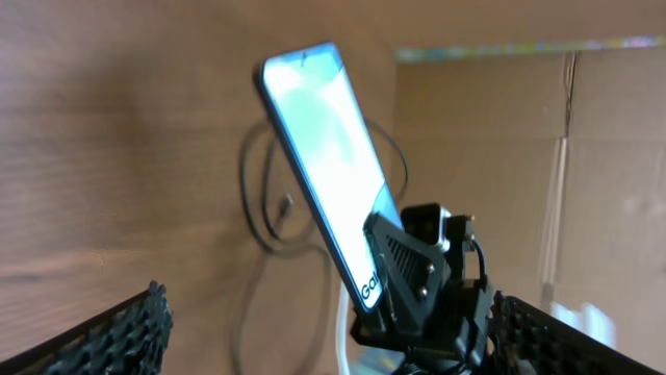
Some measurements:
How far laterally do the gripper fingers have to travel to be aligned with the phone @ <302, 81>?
Left: 0.017 meters
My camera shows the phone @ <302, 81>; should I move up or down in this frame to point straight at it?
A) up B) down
A)
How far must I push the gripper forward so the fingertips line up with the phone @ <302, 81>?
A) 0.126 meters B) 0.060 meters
A)
